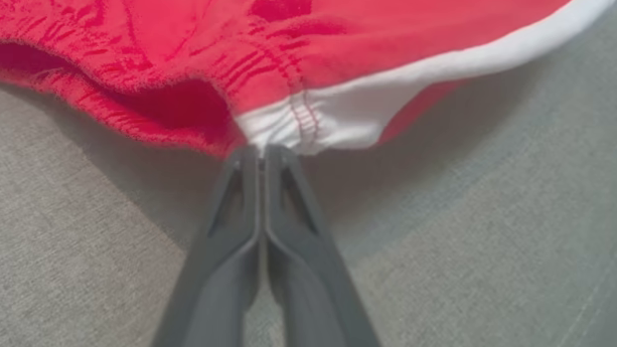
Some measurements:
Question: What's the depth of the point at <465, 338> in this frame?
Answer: about 18.1 centimetres

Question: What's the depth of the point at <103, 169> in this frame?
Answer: about 17.9 centimetres

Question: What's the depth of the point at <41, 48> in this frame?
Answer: about 17.6 centimetres

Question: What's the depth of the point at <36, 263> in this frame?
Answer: about 15.5 centimetres

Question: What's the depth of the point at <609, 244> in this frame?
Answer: about 21.9 centimetres

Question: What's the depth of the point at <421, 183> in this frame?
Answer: about 21.1 centimetres

